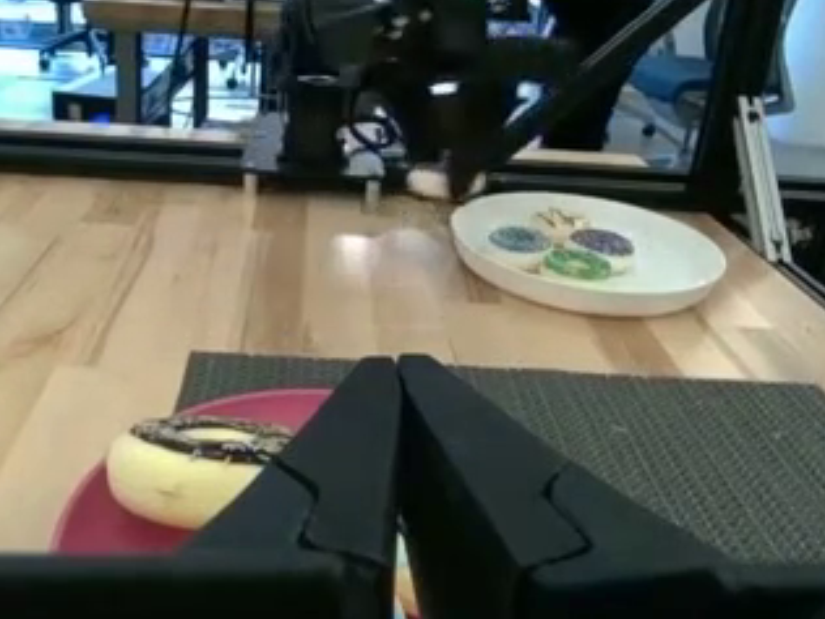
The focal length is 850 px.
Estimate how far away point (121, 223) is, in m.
0.657
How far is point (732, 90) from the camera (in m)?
0.748
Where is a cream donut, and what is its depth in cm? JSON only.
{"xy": [181, 463], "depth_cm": 29.3}
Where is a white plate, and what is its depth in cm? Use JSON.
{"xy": [617, 293], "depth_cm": 53.0}
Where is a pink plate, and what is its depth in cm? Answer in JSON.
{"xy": [100, 528], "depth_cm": 31.1}
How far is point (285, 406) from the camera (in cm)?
38.7
